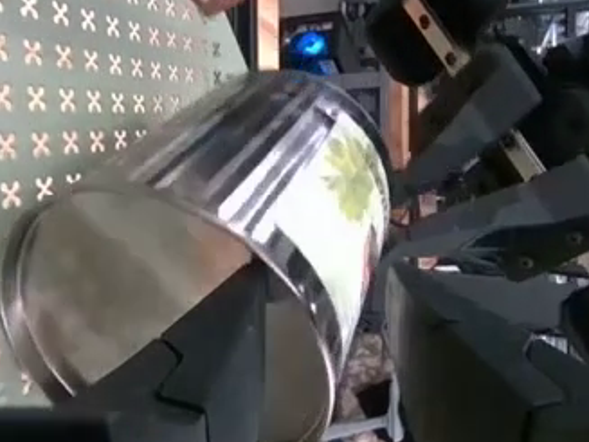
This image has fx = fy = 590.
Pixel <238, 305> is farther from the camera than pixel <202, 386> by 2 centimeters.
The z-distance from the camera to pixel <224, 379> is 7 centimeters.
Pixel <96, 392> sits 6 centimeters from the camera.
